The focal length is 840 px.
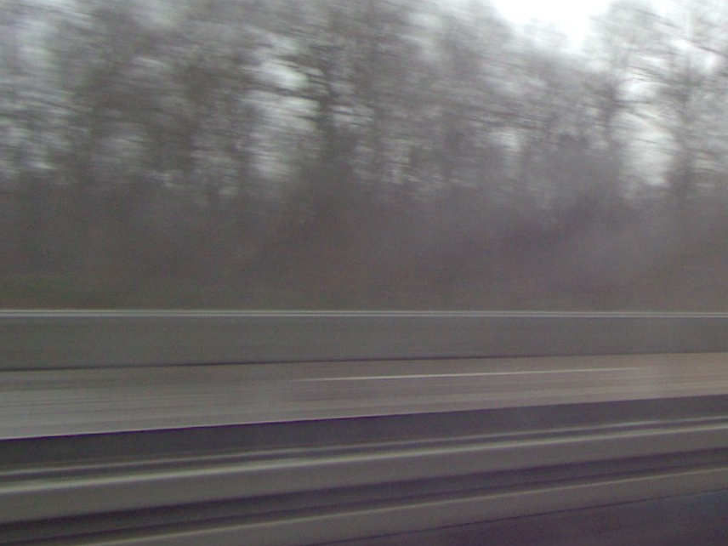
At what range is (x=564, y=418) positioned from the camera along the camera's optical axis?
12.8 ft

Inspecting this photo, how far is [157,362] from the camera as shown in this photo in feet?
10.3

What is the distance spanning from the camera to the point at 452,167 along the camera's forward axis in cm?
3780

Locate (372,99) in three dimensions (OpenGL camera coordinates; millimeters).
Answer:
(377, 5674, -29250)

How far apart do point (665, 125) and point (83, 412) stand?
41978mm

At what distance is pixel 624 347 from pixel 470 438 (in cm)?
87

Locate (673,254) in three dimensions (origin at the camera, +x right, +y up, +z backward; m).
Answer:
(15.91, 0.93, -41.22)

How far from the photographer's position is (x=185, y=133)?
3318cm

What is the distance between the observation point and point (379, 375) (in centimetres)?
351

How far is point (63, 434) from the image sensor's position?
3.68 metres

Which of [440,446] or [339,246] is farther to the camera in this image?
[339,246]

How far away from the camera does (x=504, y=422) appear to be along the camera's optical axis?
4.18 m

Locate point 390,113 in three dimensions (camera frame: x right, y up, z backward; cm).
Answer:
(90, 479, -2666)

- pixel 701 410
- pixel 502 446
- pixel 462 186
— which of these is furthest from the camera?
pixel 462 186

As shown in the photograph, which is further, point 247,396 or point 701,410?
point 701,410

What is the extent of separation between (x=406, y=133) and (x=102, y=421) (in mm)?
23843

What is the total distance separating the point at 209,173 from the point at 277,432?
3056 cm

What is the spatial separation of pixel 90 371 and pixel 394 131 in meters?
25.9

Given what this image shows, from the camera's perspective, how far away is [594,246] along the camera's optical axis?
36234 millimetres

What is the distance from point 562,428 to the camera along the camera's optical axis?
3.86 meters

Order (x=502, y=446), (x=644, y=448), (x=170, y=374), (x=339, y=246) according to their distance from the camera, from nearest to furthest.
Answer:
(x=170, y=374) < (x=502, y=446) < (x=644, y=448) < (x=339, y=246)

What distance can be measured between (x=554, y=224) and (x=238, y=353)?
38.9 metres
